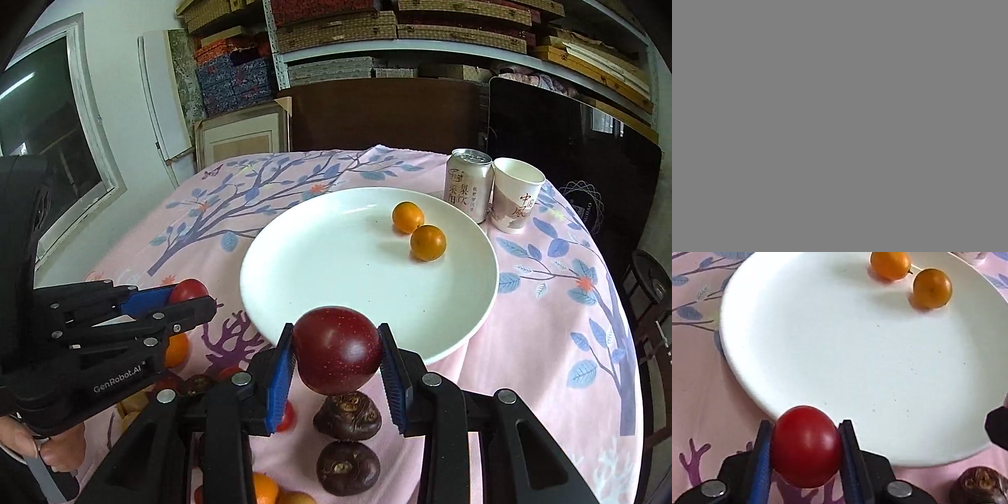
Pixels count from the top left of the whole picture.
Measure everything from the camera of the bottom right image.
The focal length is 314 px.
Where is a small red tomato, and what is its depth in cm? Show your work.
Position in the image: (806, 445)
Edge pixels: (770, 447), (841, 447)
Span in the image = 841 - 770 = 71 px
Actual span ≈ 2.5 cm
Depth = focal length × actual span / span in the image = 314 × 2.5 / 71 = 11.1 cm
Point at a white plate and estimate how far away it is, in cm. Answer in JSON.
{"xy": [809, 344], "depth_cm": 24.2}
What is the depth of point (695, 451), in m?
0.186
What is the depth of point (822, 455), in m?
0.104
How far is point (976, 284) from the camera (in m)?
0.274
